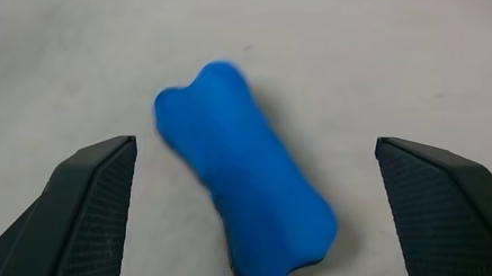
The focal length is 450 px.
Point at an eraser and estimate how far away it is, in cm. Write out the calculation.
Position in the image: (246, 176)
Opposite edges: (190, 83), (298, 268)
Span in pixels = sqrt((298 - 190)**2 + (268 - 83)**2) = 214 px
Real span ~ 6.9 cm
Distance from the camera = focal length * real span / span in pixels = 450 * 6.9 / 214 = 14.5 cm
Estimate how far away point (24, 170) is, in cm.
15.3
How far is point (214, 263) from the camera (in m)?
0.142
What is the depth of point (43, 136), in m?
0.160
